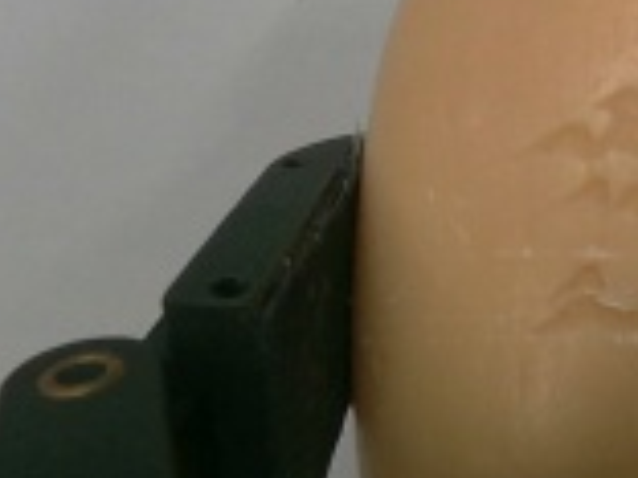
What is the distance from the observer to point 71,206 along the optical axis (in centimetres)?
15.9

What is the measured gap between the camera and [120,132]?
160 millimetres

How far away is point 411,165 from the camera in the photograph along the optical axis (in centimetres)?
8.3

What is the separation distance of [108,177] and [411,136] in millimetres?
86

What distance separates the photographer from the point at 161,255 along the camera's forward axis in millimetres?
153

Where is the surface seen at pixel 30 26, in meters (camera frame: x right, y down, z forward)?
(-0.049, -0.038, 0.168)

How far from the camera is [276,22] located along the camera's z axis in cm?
15.7

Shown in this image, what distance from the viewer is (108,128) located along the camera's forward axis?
16.0cm

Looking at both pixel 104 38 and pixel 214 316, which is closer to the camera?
pixel 214 316

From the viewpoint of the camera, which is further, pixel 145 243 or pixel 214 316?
pixel 145 243

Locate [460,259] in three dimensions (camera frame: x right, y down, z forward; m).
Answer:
(0.012, 0.002, 0.078)

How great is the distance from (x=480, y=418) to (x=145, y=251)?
0.293ft

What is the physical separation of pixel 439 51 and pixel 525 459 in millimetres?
38

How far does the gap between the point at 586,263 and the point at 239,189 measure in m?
0.09

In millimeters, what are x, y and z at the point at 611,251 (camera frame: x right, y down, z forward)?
(24, 1, 72)

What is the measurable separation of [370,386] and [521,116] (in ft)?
0.10

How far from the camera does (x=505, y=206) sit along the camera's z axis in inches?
3.00

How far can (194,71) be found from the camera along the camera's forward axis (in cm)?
15.9

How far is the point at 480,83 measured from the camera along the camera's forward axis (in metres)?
0.08
